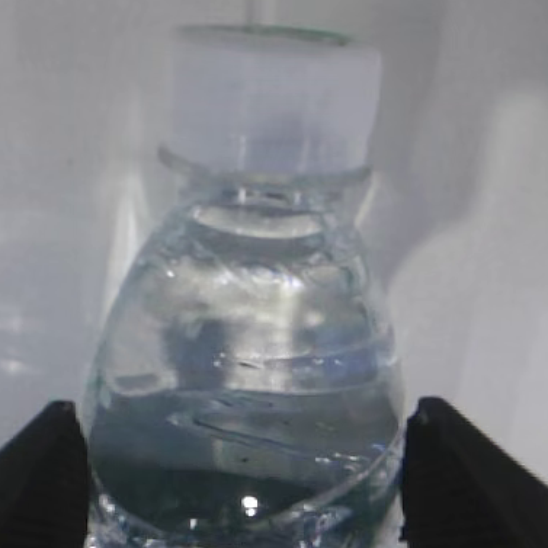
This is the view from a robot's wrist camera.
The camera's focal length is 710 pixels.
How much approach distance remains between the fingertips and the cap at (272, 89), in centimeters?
3.1 centimeters
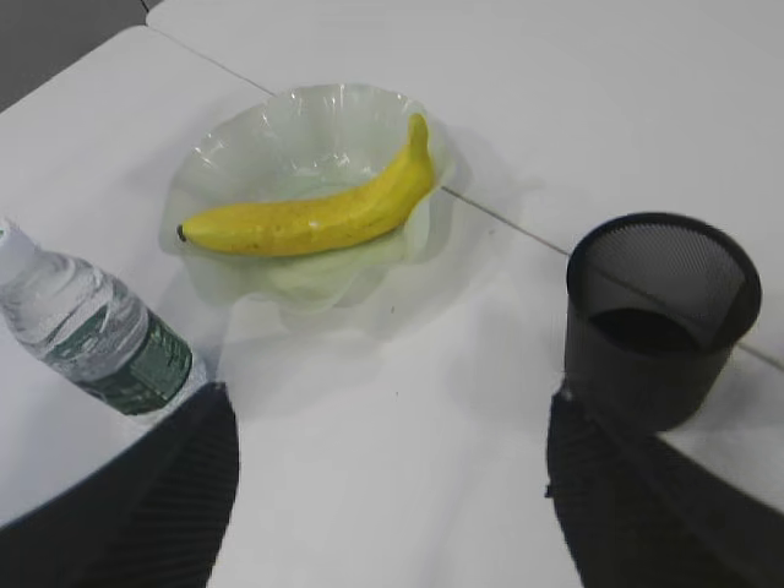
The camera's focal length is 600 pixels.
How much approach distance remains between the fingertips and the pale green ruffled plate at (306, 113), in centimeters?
42.1 centimeters
